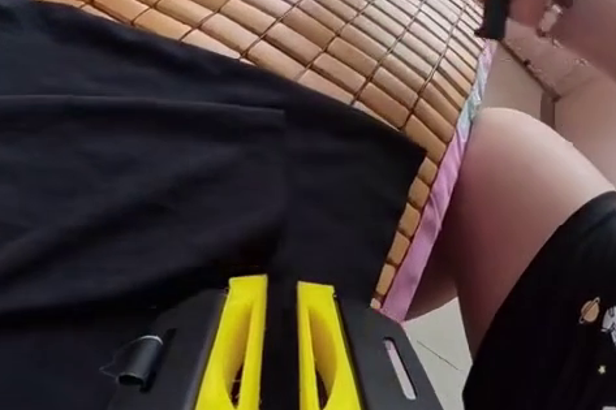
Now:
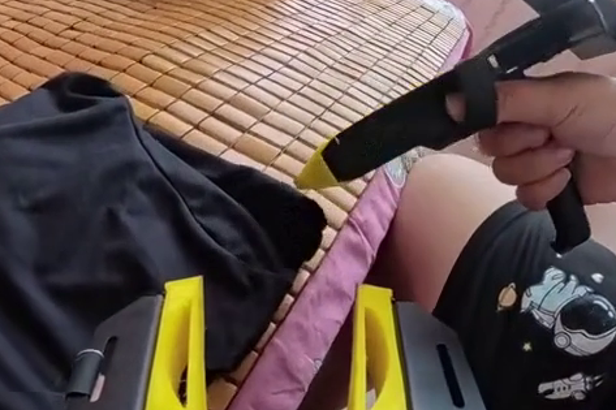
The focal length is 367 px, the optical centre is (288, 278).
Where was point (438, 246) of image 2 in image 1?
[515, 229]
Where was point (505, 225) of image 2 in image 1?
[595, 225]
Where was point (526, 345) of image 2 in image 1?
[601, 367]
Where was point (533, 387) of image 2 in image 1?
[598, 409]
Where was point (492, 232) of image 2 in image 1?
[581, 228]
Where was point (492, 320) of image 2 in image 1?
[574, 333]
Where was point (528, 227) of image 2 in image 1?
out of view
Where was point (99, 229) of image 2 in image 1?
[136, 228]
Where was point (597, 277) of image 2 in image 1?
out of view
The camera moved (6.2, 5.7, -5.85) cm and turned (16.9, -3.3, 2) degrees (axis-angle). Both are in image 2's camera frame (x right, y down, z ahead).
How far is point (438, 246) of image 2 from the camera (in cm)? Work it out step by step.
In image 1: (515, 229)
Lens distortion: too large to triangulate
Depth by eye ~ 30.3 cm
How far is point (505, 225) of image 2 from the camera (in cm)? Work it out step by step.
In image 1: (595, 225)
Lens distortion: too large to triangulate
Depth by eye ~ 26.1 cm
